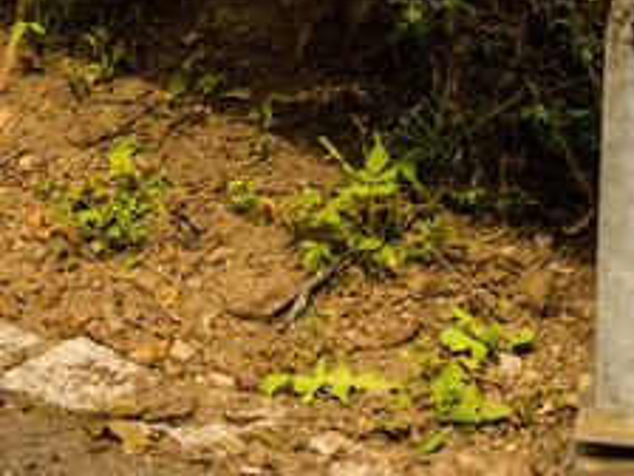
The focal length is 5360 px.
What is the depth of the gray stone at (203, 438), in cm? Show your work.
Opposite edges: (166, 438), (238, 432)
Real size ≈ 8.4 cm
Size in pixels = √((238 - 166)² + (438 - 432)²) = 72 px
Depth = focal length × real size / size in pixels = 5360 × 8.4 / 72 = 625.3 cm
